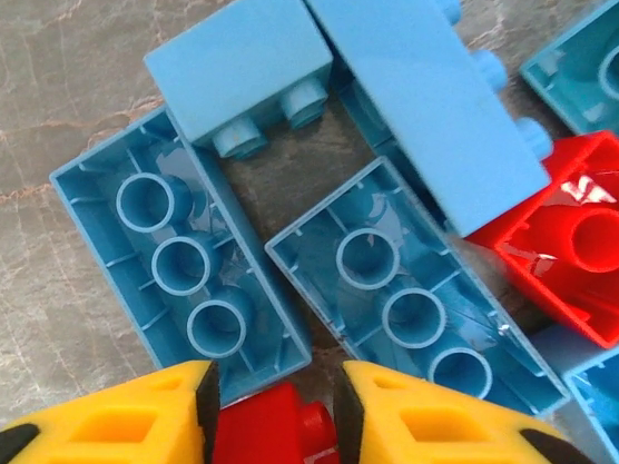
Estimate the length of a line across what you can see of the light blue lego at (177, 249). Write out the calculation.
True size ≈ 6.3 cm
Edges: (113, 137), (257, 388)
Apparent size = √((257 − 113)² + (388 − 137)²) = 289 px
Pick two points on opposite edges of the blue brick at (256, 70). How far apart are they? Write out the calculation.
True size ≈ 3.2 cm
Edges: (172, 121), (318, 33)
Apparent size = √((318 − 172)² + (121 − 33)²) = 170 px
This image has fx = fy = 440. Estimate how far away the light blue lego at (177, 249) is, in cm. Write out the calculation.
Depth = focal length × true size / apparent size = 440 × 6.3 / 289 = 9.6 cm
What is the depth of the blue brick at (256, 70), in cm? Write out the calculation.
Depth = focal length × true size / apparent size = 440 × 3.2 / 170 = 8.3 cm
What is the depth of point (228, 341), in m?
0.10
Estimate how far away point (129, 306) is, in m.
0.10
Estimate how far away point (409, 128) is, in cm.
8.0
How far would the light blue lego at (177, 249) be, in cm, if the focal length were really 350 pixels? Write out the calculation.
Depth = focal length × true size / apparent size = 350 × 6.3 / 289 = 7.6 cm
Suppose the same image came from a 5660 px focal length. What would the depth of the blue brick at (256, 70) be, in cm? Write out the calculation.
Depth = focal length × true size / apparent size = 5660 × 3.2 / 170 = 106.5 cm
